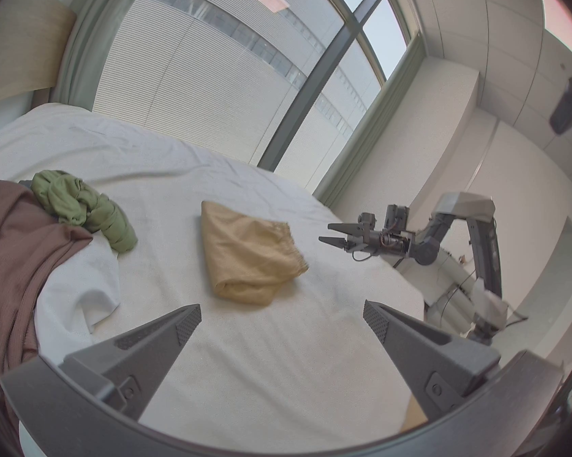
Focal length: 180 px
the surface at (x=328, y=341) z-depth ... 0.323 metres
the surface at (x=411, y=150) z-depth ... 1.673 metres
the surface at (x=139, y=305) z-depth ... 0.184 metres
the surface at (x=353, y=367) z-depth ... 0.290 metres
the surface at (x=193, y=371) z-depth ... 0.165 metres
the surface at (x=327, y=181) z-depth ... 1.885 metres
